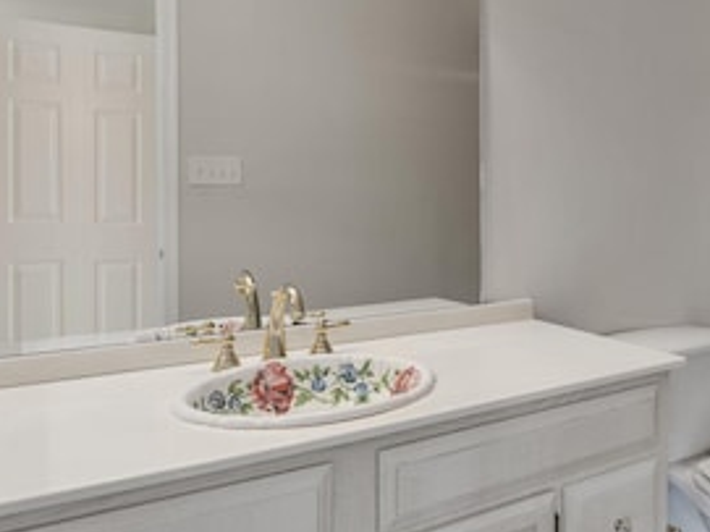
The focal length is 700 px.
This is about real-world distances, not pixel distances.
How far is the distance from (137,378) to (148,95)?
22.8 inches

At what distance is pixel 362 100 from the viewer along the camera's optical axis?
1.76 m

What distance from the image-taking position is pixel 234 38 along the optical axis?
162cm

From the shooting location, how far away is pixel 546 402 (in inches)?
51.8

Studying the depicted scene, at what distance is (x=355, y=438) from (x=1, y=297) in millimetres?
782

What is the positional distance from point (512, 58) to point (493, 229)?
0.48 m

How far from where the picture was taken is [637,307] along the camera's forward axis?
6.97 ft

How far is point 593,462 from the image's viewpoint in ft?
4.55

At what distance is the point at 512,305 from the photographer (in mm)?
1892

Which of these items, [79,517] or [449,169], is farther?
[449,169]

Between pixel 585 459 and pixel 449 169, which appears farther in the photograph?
pixel 449 169

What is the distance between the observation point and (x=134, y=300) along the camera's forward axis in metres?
1.58

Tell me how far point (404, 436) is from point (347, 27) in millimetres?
1034

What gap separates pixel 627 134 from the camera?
2.06m

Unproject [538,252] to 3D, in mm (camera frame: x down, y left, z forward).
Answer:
(-40, -535, 1951)

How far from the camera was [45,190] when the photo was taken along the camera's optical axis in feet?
4.93

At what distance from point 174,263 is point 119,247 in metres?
0.11

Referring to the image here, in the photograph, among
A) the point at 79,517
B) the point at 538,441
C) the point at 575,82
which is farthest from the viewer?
the point at 575,82

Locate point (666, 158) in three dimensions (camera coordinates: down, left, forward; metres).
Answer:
(-0.35, -1.03, 2.14)

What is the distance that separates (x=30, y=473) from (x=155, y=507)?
6.4 inches

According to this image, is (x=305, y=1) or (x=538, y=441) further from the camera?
(x=305, y=1)

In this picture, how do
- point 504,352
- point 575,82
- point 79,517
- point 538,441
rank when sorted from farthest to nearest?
point 575,82
point 504,352
point 538,441
point 79,517

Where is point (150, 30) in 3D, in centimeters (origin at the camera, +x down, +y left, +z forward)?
(-51, 42, 154)
